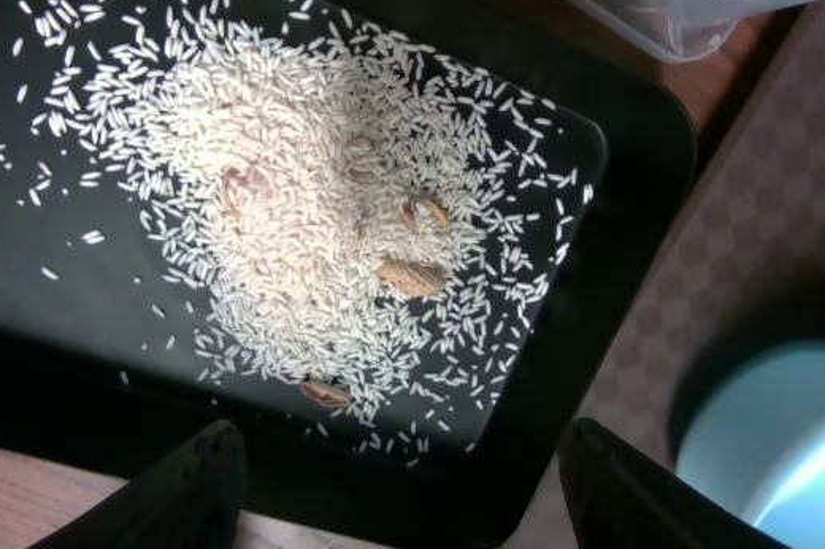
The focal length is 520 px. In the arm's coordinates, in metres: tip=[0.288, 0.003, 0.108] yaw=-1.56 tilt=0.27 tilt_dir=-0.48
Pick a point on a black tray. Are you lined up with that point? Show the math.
Black tray: pixel (11, 392)
Spot straight below the gripper: (360, 288)
Gap right in the picture ≈ -0.126 m
Gap up in the picture ≈ -0.033 m
Picture right, in the arm's axes = (cos(yaw), sin(yaw)) = (cos(-1.56), sin(-1.56)) = (0.011, -1.000)
Picture up, in the arm's axes = (-sin(yaw), cos(yaw)) = (1.000, 0.011)
Move = gap right × picture right + gap up × picture up = -0.126 × (0.011, -1.000) + (-0.033) × (1.000, 0.011) = (-0.034, 0.126) m
New position = tip + move = (0.288, 0.003) + (-0.034, 0.126) = (0.254, 0.129) m
Length of the move = √((-0.034)² + 0.126²) = 0.131 m
Lined up (within 0.02 m)? 0.131 ≥ 0.02, so no
